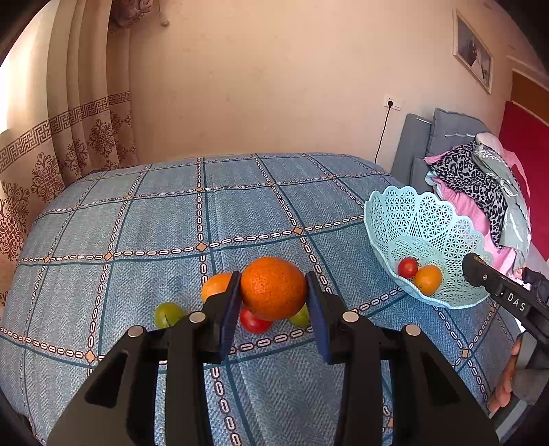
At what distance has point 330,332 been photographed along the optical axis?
2.85 inches

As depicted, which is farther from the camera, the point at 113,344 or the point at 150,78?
the point at 150,78

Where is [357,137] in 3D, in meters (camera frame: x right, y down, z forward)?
(0.563, -0.578, 1.217)

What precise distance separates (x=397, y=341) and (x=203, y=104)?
1.120m

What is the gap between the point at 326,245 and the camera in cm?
27.3

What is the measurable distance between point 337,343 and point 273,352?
0.120m

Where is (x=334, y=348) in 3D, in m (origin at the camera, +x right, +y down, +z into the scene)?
(0.023, 0.045, 0.066)

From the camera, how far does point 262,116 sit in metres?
1.009

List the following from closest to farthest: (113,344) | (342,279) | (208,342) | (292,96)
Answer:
(208,342)
(113,344)
(342,279)
(292,96)

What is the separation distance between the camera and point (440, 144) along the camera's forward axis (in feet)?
3.627

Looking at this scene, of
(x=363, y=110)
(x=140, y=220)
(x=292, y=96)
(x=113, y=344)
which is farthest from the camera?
(x=363, y=110)

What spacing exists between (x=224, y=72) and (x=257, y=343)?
108.7cm

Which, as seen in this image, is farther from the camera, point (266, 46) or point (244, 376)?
point (266, 46)

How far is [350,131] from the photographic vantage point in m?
1.180

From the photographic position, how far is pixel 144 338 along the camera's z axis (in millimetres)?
62

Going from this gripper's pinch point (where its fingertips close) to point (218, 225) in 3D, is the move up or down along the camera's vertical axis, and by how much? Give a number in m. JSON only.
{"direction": "up", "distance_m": 0.035}

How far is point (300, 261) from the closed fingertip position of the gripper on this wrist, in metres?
0.124

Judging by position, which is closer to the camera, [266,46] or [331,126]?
[266,46]

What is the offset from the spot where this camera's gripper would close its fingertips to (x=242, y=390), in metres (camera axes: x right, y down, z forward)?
(-0.024, 0.101, 0.002)

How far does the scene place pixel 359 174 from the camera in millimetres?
444

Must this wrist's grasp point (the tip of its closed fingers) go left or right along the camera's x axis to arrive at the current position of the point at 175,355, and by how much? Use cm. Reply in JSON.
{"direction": "left", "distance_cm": 3.2}

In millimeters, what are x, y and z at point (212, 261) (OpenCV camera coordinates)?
(-68, 42, 235)

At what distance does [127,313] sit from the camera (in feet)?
0.537

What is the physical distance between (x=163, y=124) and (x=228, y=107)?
1.142 feet

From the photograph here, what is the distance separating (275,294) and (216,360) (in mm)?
45

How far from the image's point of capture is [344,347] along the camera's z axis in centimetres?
6.6

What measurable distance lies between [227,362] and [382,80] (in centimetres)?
153.1
